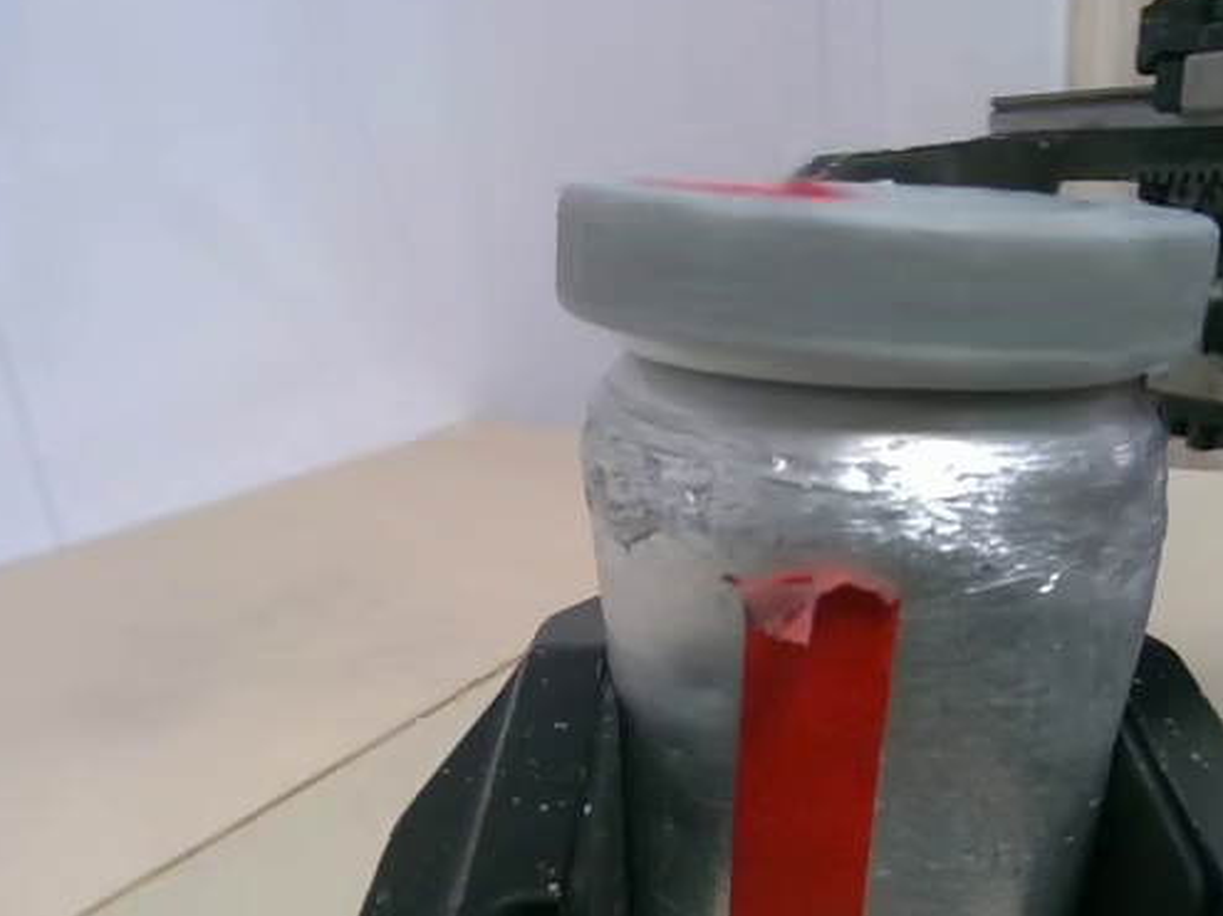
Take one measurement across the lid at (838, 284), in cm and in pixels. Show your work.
Physical size ~ 4.1 cm
Endpoints: (555, 273), (1205, 300)
Apparent size = sqrt((1205 - 555)**2 + (300 - 273)**2) = 651 px
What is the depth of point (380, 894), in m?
0.060
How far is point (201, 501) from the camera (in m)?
0.624
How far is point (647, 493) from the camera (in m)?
0.064
